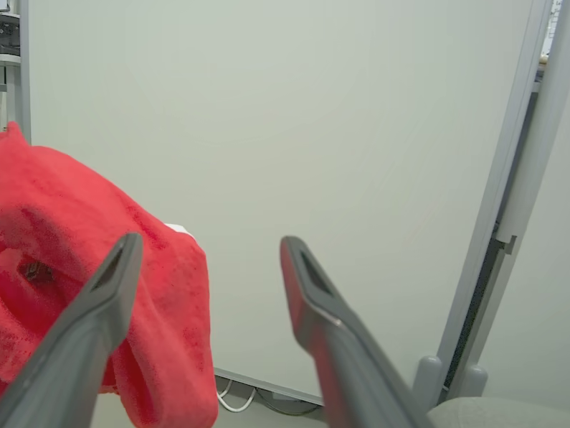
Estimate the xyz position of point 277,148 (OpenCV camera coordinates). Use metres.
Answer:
(-0.018, -0.126, 0.690)

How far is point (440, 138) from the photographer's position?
25.81 inches

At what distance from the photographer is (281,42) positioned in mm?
649

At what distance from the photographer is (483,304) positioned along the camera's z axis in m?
0.711

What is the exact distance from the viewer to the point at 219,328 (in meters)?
0.783

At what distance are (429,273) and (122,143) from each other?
2.203ft

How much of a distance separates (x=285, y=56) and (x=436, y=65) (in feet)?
0.812

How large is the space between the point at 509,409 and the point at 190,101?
688 millimetres

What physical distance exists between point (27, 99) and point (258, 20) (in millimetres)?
562

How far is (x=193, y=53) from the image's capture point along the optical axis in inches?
26.34

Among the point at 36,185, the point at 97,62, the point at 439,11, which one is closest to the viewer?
the point at 36,185

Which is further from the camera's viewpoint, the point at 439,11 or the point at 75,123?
the point at 75,123

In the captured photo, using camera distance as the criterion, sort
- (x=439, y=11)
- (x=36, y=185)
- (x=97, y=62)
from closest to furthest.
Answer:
(x=36, y=185) < (x=439, y=11) < (x=97, y=62)

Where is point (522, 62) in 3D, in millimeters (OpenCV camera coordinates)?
(364, -234, 618)

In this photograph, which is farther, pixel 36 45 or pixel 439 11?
pixel 36 45

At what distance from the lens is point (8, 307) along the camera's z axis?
0.380ft

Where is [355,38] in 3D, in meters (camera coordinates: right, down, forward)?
(0.116, -0.297, 0.635)

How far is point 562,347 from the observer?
0.705 meters

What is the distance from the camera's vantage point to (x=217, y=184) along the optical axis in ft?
2.356

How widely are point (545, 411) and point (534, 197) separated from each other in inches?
13.38

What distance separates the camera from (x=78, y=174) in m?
0.141

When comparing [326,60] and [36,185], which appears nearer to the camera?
[36,185]

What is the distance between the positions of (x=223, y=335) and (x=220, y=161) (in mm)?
396
